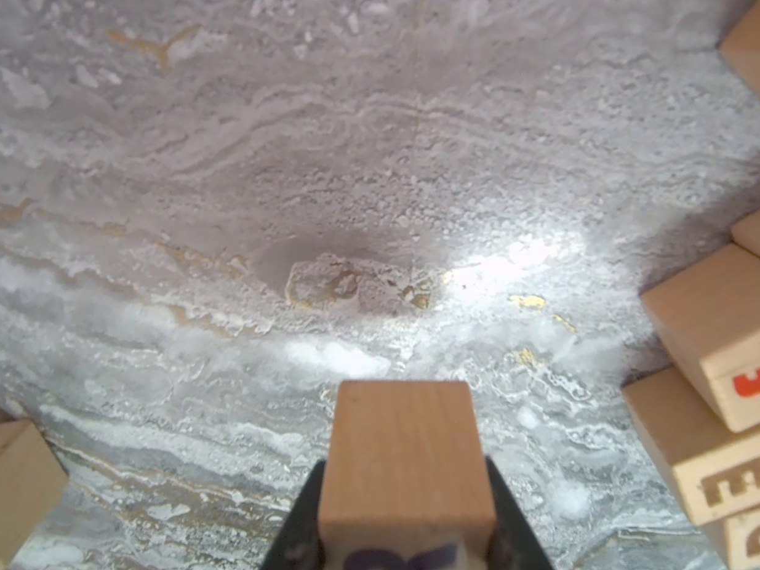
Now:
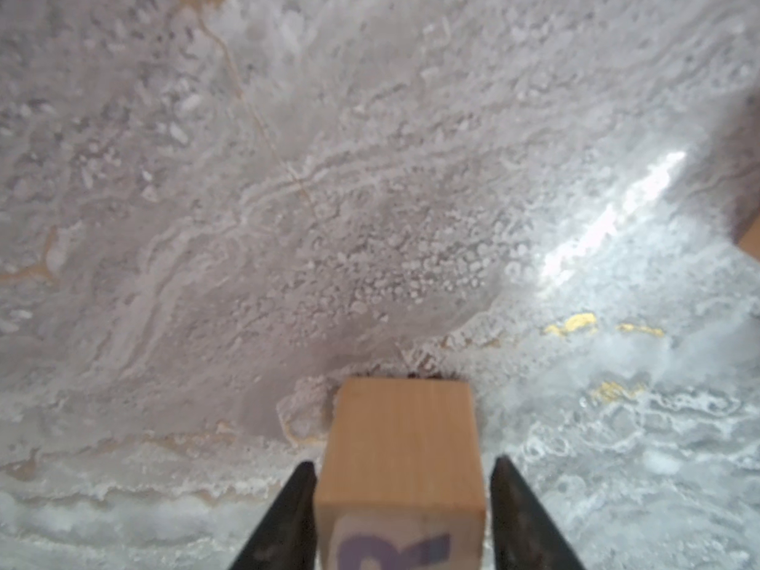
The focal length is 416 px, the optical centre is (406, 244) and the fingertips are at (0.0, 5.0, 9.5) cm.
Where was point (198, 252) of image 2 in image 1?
[310, 116]
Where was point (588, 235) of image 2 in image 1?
[569, 248]
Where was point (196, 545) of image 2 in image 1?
[140, 353]
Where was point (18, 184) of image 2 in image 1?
out of view
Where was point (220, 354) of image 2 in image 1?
[274, 203]
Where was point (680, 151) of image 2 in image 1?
[642, 225]
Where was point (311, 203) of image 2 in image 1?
[416, 130]
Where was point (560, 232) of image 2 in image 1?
[555, 238]
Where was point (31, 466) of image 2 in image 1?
[14, 214]
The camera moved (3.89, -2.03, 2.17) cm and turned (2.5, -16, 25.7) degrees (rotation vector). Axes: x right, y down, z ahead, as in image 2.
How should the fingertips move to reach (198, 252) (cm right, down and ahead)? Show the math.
Same point in image 1: (310, 116)
Lens distortion: small
Without the rotation = (310, 116) rotated by (-2.5, 16, -25.7) degrees = (385, 166)
Shift in x = 385 - 198 = 187 px
Pixels from centre = 385 - 406 = -21 px
Depth = (focal length * move right - pixels from centre * move ahead) / shift = (416 * 3.89 - (-21) * 2.17) / 187 = (1618.24 - (-45.57)) / 187 = 1663.81 / 187 = 8.9 cm
Right of the camera = (x - centre x) * depth / focal length = (198 - 406) * 8.9 / 416 = -4.5 cm
Down from the camera = (y - centre y) * depth / focal length = (252 - 244) * 8.9 / 416 = 0.2 cm
Offset = (right, down, depth) - fingertips = (-4.5, 0.2, 8.9) - (0.0, 5.0, 9.5) = (-4.5, -4.8, -0.6) cm
Between the fingers? no
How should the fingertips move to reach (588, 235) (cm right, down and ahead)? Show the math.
Same point in image 1: (569, 248)
Lens distortion: small
Without the rotation = (569, 248) rotated by (-2.5, 16, -25.7) degrees = (705, 156)
Shift in x = 705 - 588 = 117 px
Pixels from centre = 705 - 406 = 299 px
Depth = (focal length * move right - pixels from centre * move ahead) / shift = (416 * 3.89 - 299 * 2.17) / 117 = (1618.24 - 648.83) / 117 = 969.41 / 117 = 8.3 cm
Right of the camera = (x - centre x) * depth / focal length = (588 - 406) * 8.3 / 416 = 3.6 cm
Down from the camera = (y - centre y) * depth / focal length = (235 - 244) * 8.3 / 416 = -0.2 cm
Offset = (right, down, depth) - fingertips = (3.6, -0.2, 8.3) - (0.0, 5.0, 9.5) = (3.6, -5.2, -1.2) cm
Between the fingers? no
